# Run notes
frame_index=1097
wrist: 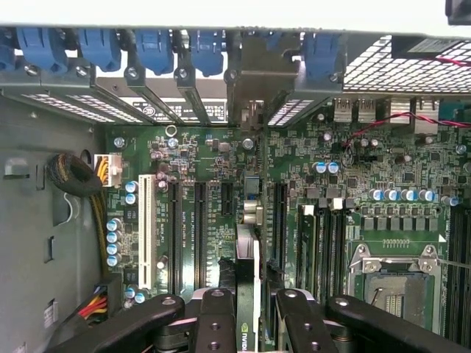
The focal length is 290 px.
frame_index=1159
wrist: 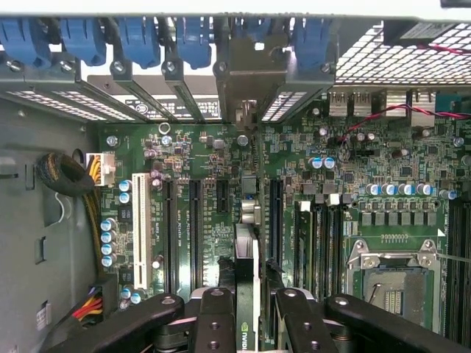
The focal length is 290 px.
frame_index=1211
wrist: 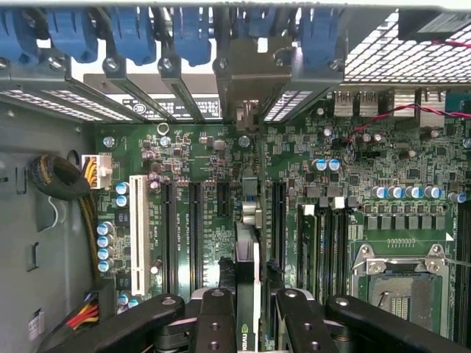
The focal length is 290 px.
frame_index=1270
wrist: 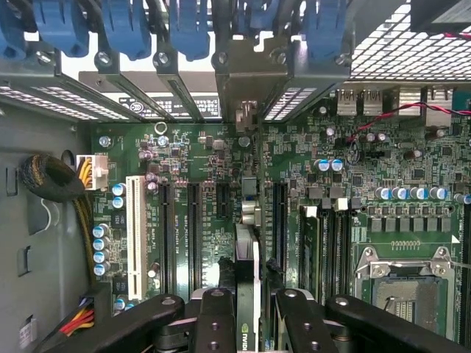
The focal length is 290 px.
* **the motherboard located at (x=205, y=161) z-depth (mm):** 210
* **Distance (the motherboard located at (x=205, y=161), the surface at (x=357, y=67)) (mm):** 113
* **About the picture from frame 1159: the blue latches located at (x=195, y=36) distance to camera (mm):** 99
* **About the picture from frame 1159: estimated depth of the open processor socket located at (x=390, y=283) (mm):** 228
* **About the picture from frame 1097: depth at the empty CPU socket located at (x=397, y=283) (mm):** 231
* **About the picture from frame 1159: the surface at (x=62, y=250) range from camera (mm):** 186
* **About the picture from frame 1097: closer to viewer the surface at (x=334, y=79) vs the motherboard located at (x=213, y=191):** surface at (x=334, y=79)
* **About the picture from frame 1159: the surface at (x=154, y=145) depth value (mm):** 222
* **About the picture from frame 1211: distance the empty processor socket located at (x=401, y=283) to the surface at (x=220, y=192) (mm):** 156
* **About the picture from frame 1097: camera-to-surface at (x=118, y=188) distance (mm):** 225
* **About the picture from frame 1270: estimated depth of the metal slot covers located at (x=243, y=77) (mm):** 105
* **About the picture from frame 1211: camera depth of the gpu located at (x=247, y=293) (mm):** 134
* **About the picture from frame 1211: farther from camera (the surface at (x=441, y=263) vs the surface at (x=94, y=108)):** surface at (x=441, y=263)
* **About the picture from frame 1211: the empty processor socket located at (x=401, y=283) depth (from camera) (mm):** 220
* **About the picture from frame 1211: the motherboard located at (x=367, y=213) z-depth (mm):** 219
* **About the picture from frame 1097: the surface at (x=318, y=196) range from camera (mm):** 226
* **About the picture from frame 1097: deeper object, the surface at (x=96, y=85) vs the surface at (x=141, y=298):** surface at (x=141, y=298)
